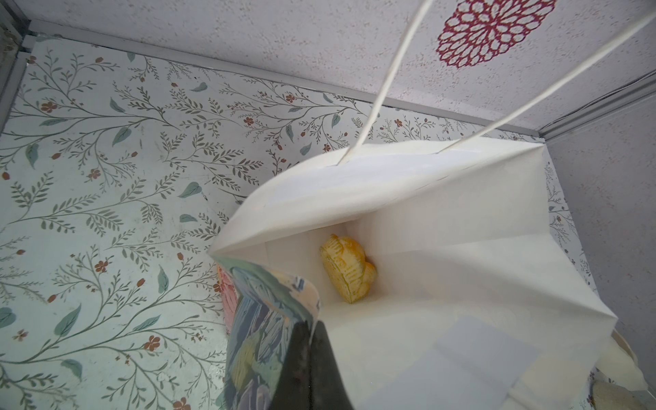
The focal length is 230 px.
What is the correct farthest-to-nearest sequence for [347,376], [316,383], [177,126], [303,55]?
[303,55]
[177,126]
[347,376]
[316,383]

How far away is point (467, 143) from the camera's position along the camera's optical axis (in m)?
0.156

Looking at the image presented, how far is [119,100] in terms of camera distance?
33.6cm

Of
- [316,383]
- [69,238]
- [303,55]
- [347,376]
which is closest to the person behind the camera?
[316,383]

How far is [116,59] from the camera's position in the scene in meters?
0.351

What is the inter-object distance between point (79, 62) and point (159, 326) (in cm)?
36.9

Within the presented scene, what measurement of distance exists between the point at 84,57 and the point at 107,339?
370 mm

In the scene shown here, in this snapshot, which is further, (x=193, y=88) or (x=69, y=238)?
(x=193, y=88)

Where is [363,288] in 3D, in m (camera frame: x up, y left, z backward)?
(-0.106, -0.072, -0.303)

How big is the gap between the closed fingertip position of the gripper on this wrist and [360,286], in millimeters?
224

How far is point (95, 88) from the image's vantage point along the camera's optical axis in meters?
0.330

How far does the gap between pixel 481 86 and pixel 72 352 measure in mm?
824

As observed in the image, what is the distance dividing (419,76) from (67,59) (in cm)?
61.0

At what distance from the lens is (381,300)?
0.294 metres

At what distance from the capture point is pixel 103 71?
0.340m

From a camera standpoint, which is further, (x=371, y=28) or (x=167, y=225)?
(x=371, y=28)

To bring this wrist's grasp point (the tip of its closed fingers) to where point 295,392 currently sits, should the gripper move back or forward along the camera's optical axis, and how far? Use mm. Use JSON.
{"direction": "back", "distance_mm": 31}

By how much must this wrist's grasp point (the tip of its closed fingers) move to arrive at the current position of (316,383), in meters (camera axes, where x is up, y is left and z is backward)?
(0.002, -0.003, 0.028)

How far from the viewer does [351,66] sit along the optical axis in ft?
1.510

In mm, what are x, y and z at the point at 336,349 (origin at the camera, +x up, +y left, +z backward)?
(-127, -25, -212)

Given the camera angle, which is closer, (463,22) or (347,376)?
(347,376)

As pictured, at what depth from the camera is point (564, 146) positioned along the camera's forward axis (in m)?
0.661

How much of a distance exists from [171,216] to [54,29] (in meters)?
0.323

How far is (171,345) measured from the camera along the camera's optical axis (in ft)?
0.912

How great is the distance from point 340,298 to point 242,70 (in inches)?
15.65

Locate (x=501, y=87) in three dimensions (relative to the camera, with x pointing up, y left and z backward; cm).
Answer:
(25.2, -45.3, -53.7)

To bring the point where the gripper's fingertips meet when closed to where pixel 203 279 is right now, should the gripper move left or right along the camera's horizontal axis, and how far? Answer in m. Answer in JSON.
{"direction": "left", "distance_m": 0.138}
